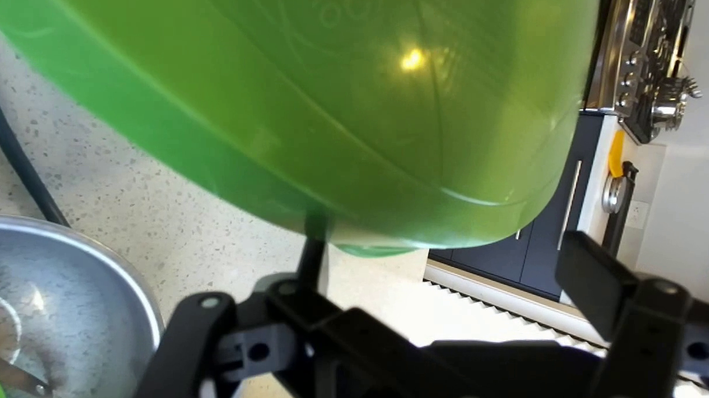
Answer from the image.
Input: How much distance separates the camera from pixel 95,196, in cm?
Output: 28.6cm
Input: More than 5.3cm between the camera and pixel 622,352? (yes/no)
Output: yes
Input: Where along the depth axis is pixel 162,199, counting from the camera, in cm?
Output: 32.0cm
